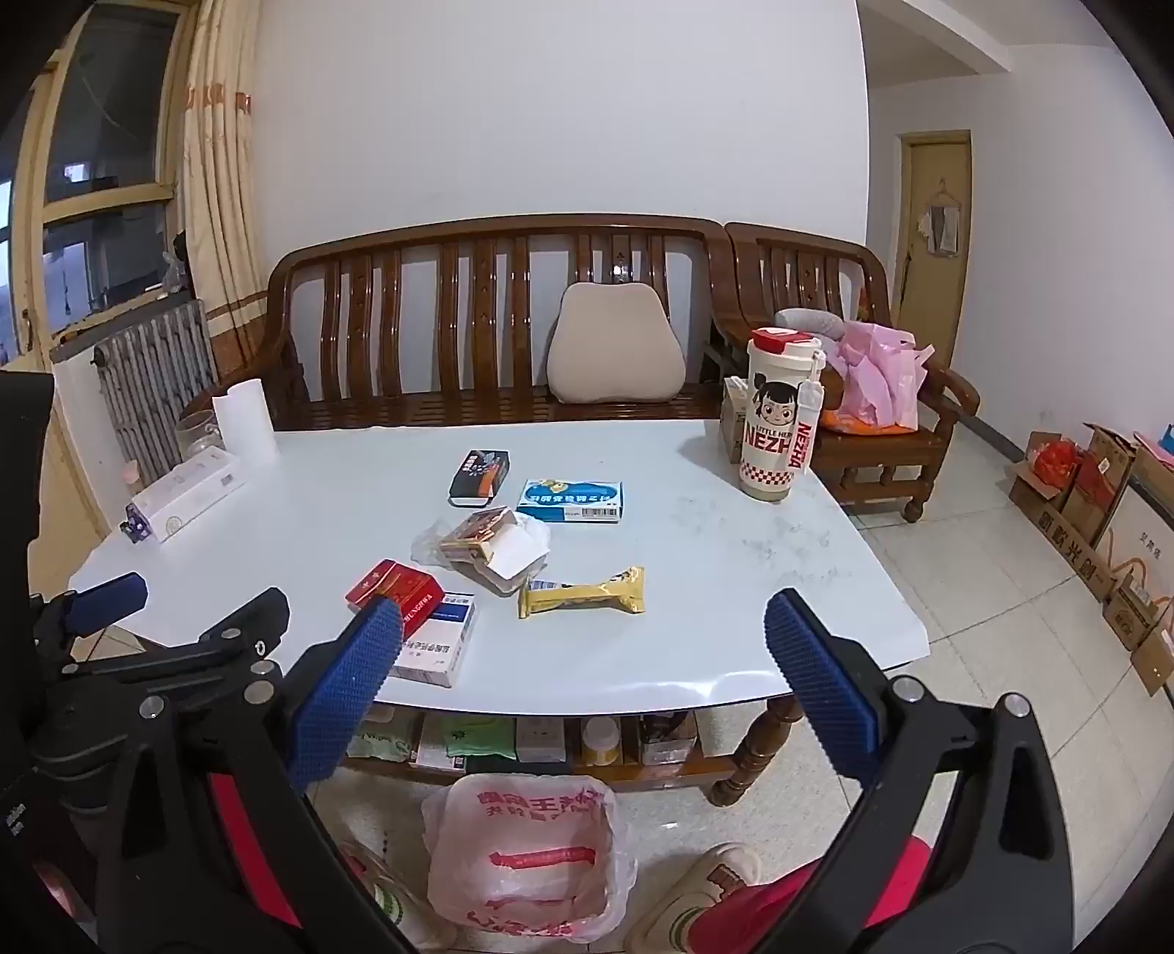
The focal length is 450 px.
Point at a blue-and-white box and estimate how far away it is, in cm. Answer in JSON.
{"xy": [556, 501], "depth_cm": 47.2}
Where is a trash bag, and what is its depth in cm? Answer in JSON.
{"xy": [532, 856], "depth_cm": 51.7}
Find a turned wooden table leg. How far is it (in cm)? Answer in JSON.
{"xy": [768, 733], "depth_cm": 46.5}
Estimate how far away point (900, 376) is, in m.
1.042
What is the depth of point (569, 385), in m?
1.290
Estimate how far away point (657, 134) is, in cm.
121.4
